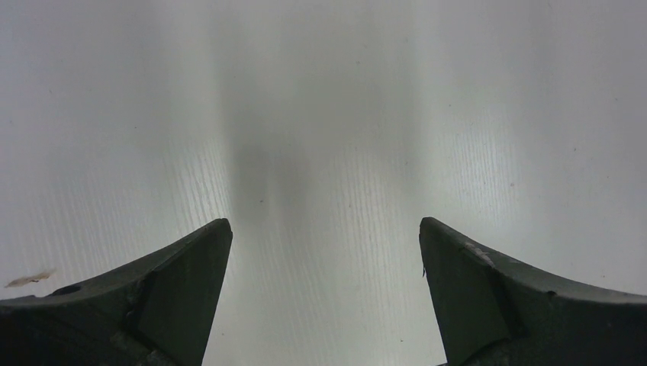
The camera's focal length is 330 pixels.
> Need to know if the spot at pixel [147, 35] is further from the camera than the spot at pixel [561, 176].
No.
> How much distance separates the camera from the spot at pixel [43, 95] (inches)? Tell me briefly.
It's roughly 8.5 inches from the lens.
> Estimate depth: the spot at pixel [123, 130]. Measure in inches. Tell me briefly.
Depth: 8.9 inches.
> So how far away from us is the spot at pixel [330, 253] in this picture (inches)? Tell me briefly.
Somewhere near 10.4 inches.
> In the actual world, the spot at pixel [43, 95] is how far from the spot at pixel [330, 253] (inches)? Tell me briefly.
Around 8.9 inches, point to point.
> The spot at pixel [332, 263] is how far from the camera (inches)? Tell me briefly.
Approximately 10.4 inches.
